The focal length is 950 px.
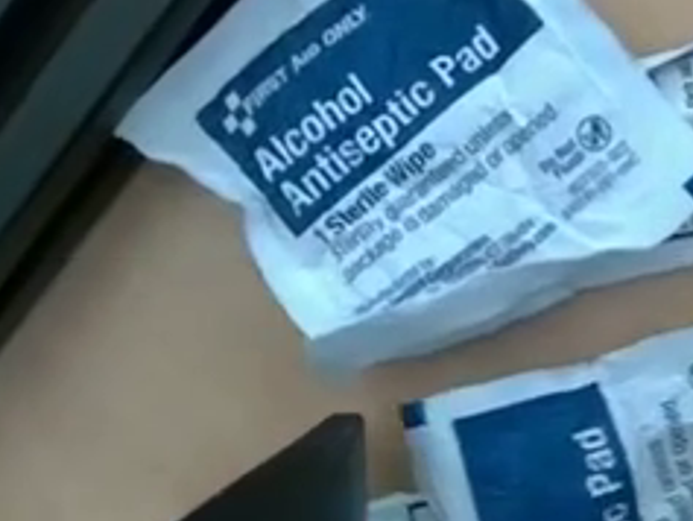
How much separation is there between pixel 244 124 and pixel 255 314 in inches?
0.93

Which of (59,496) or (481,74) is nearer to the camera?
(481,74)

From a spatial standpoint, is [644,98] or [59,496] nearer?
[644,98]

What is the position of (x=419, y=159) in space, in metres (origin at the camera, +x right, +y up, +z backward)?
(0.008, 0.011, -0.102)

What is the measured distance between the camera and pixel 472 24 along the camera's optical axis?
0.331 ft

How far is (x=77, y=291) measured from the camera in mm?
121

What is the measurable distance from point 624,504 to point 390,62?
2.17 inches

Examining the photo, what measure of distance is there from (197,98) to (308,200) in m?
0.017

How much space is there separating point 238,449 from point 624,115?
0.200ft

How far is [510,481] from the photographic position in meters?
0.104

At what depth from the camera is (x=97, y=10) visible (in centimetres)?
9.6

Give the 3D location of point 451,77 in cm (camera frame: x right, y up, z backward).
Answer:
(1.2, 2.0, -10.1)

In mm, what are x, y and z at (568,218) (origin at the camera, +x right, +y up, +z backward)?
(24, 5, -100)

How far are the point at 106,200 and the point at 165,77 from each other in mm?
18

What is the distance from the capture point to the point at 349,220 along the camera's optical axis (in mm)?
104

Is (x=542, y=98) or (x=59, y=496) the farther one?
(x=59, y=496)

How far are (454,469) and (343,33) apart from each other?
0.163ft

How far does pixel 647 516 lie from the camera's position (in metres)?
0.102

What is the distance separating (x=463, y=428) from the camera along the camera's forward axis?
105 millimetres

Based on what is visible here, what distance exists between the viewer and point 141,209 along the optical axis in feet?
0.386

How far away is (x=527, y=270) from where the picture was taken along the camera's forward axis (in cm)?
10.1
